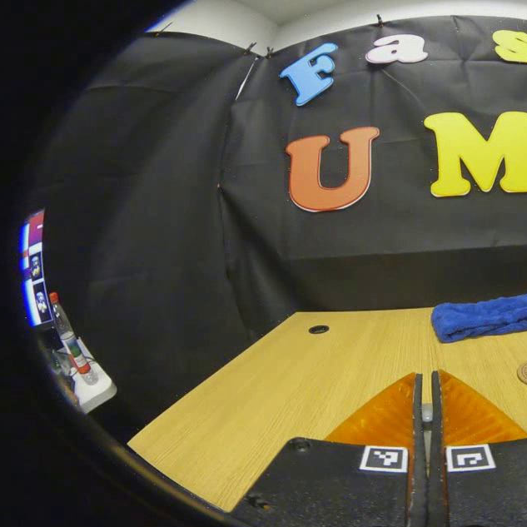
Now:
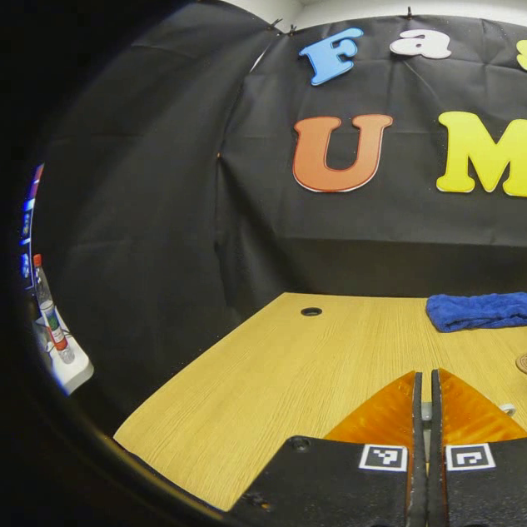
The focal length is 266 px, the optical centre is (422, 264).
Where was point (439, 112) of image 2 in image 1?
[425, 116]
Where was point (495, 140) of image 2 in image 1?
[486, 137]
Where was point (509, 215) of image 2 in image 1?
[511, 213]
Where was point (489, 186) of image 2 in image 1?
[485, 186]
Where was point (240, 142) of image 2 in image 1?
[236, 170]
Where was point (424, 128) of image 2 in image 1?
[411, 135]
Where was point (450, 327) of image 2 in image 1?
[452, 337]
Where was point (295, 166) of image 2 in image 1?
[291, 188]
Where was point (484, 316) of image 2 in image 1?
[488, 323]
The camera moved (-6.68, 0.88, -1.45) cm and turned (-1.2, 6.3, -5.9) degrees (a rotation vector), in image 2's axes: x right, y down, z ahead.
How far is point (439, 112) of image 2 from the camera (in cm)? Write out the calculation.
Same point in image 1: (425, 116)
Lens distortion: too large to triangulate
Depth by eye ≈ 67.5 cm
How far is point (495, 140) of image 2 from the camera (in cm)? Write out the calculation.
Same point in image 1: (486, 137)
Lens distortion: too large to triangulate
Depth by eye ≈ 68.6 cm
